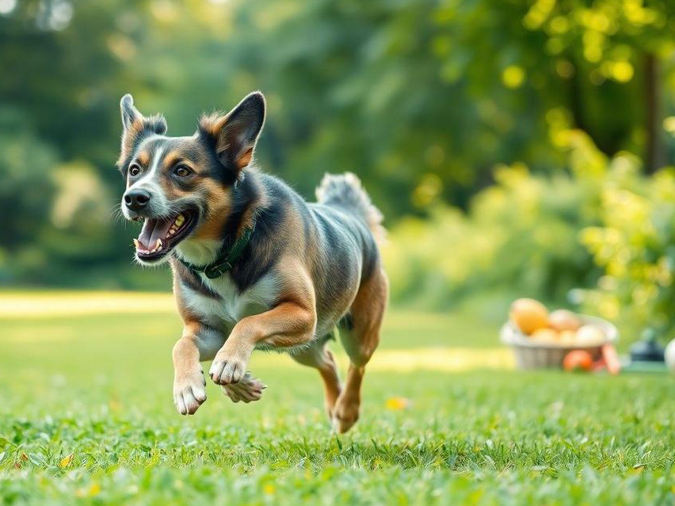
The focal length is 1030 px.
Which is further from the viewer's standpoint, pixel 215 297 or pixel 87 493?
pixel 215 297

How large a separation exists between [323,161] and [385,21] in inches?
316

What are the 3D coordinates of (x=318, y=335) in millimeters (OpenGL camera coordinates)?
(-119, -502, -6261)

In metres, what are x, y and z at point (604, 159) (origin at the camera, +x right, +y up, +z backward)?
(5.94, 2.08, -23.17)

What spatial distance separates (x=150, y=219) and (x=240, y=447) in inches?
55.5

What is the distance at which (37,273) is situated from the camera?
154ft

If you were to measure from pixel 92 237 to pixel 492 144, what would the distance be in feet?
72.6

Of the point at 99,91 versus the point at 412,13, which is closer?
the point at 412,13

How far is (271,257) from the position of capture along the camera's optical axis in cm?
562

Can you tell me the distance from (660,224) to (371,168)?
2455cm

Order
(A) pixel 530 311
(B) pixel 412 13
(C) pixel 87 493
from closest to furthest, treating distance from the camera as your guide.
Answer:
1. (C) pixel 87 493
2. (A) pixel 530 311
3. (B) pixel 412 13

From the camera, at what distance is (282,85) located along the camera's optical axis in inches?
1438

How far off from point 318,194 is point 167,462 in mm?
2992

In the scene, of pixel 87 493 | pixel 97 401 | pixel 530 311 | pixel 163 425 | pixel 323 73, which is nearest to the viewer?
pixel 87 493

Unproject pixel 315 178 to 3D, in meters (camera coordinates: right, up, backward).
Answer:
(-0.86, 2.93, -40.43)

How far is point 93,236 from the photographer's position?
1829 inches

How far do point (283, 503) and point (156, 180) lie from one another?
7.27 ft

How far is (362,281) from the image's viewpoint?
692 cm

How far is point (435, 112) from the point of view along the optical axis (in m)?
29.3

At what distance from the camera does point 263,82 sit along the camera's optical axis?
4568 centimetres

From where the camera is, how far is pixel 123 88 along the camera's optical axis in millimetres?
40459

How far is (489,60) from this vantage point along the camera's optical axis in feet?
65.5

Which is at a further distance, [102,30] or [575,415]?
[102,30]
